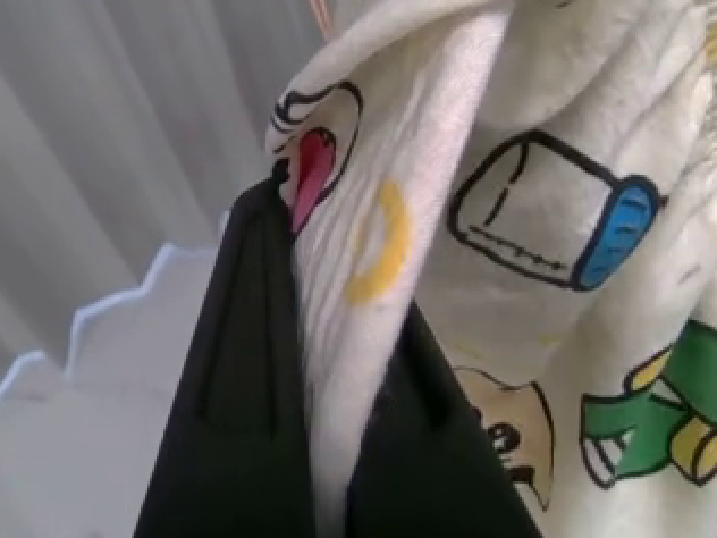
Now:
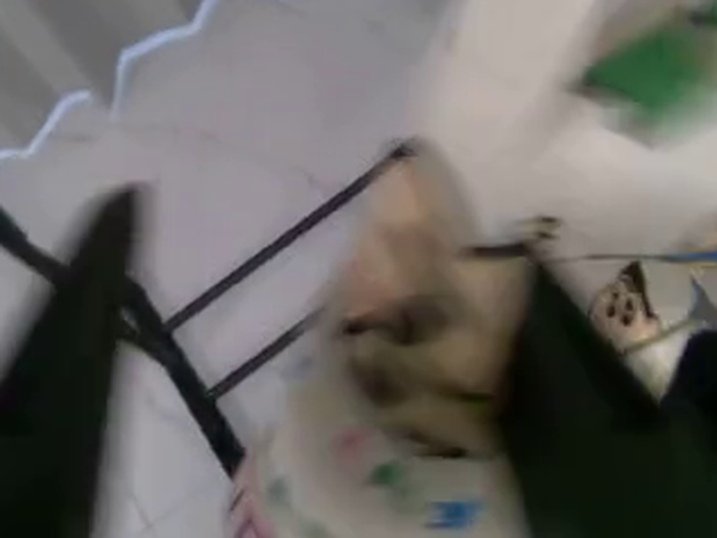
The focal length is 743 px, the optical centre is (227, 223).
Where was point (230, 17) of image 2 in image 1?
[177, 277]
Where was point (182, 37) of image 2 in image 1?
[134, 297]
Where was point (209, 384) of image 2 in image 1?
out of view
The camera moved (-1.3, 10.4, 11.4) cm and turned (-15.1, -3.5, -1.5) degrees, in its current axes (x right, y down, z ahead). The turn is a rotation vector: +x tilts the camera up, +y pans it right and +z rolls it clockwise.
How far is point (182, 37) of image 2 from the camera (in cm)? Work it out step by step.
Same point in image 1: (134, 297)
Lens distortion: small
Without the rotation = (134, 297) rotated by (15.1, 3.5, 1.5) degrees = (180, 98)
Parallax in y = 98 - 37 = 61 px
Pixels from centre = 98 - 223 = -125 px
Depth = (focal length × move down - pixels from centre × move ahead) / parallax = (743 × 10.4 - (-125) × 11.4) / 61 = (7727.2 - (-1425)) / 61 = 9152.2 / 61 = 150.0 cm
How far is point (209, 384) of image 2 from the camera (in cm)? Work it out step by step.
Same point in image 1: out of view, so can't triangulate
Depth ≈ 112.9 cm
